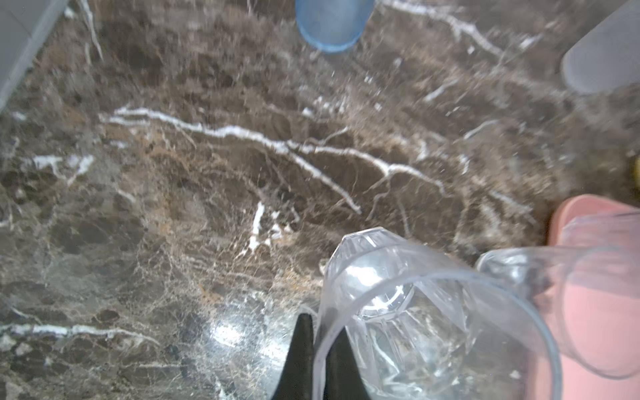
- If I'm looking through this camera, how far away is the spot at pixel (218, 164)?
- 19.8 centimeters
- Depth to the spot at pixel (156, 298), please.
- 18.3 centimeters
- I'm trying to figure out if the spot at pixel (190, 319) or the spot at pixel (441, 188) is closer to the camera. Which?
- the spot at pixel (190, 319)
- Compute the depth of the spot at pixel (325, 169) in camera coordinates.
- 20.8 centimeters
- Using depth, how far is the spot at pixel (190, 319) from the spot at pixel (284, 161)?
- 14.6 centimeters
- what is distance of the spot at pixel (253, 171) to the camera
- 20.1 centimeters
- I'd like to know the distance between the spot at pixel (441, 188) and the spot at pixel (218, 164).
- 21.0 centimeters
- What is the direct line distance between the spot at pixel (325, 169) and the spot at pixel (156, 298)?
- 17.4 centimeters
